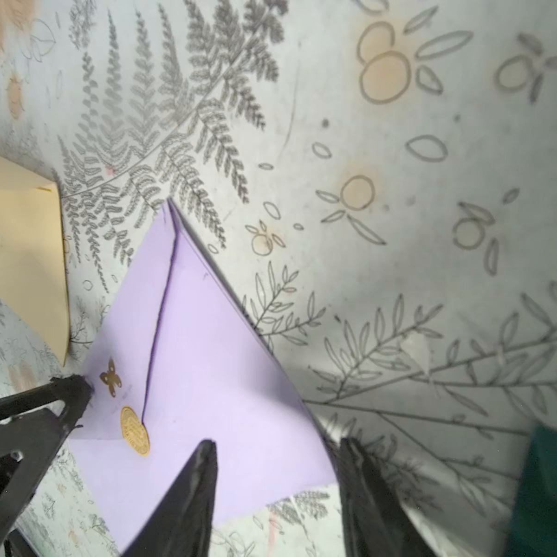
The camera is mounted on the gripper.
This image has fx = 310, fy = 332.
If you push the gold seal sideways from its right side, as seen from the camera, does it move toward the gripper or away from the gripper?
Away from the gripper
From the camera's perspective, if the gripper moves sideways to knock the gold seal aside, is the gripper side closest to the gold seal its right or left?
Left
